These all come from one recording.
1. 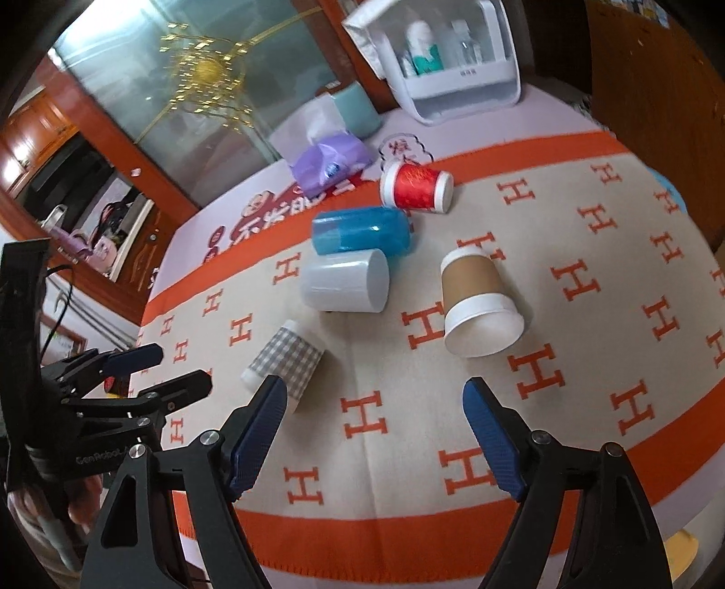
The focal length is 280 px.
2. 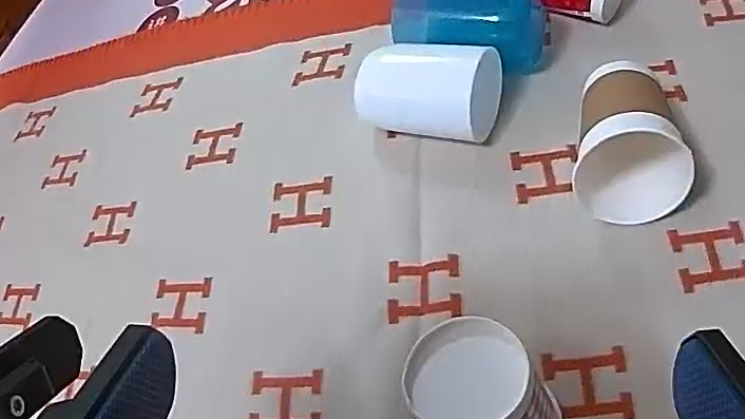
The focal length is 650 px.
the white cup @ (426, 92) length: 10.9 cm
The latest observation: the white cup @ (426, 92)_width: 6.7 cm
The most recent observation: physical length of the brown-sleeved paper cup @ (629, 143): 10.4 cm
